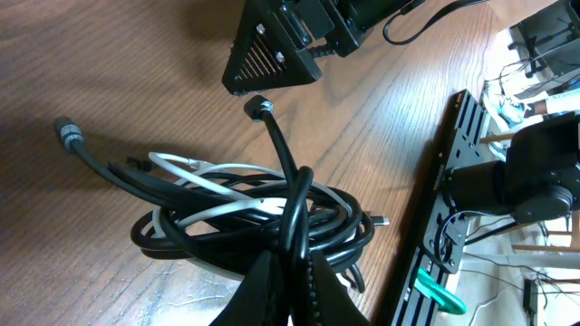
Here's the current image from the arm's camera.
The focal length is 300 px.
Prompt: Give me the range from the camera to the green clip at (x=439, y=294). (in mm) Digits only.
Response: 320

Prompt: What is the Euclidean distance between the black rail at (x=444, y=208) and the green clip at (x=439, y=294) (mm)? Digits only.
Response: 103

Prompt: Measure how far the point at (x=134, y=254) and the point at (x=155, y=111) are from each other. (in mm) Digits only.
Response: 112

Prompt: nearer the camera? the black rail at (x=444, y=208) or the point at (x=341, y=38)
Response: point at (x=341, y=38)

